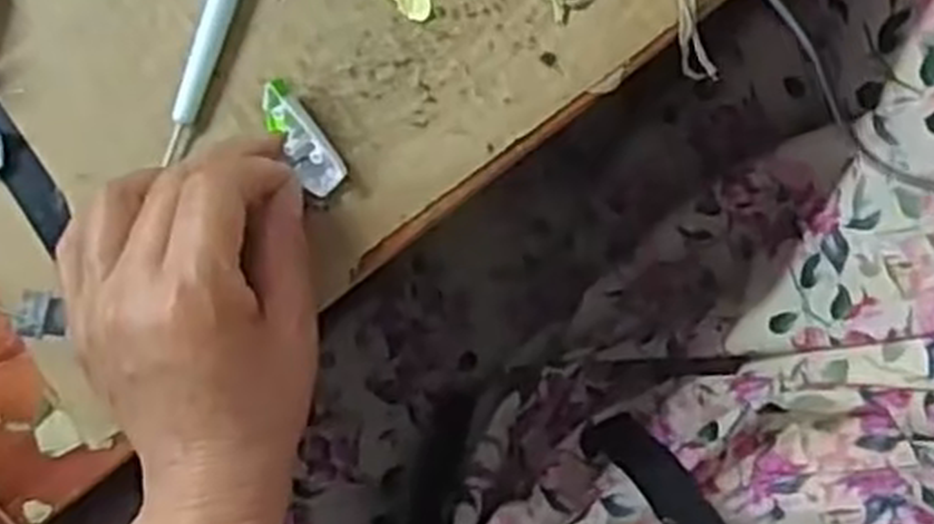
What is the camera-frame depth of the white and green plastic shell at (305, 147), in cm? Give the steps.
Edge pixels: (264, 85), (339, 190)
True size across the line of sight ≈ 4.9 cm
Apparent size = √((339 - 264)² + (190 - 85)²) = 129 px
Focal length ≈ 1030 px
Depth = focal length × true size / apparent size = 1030 × 4.9 / 129 = 39.1 cm
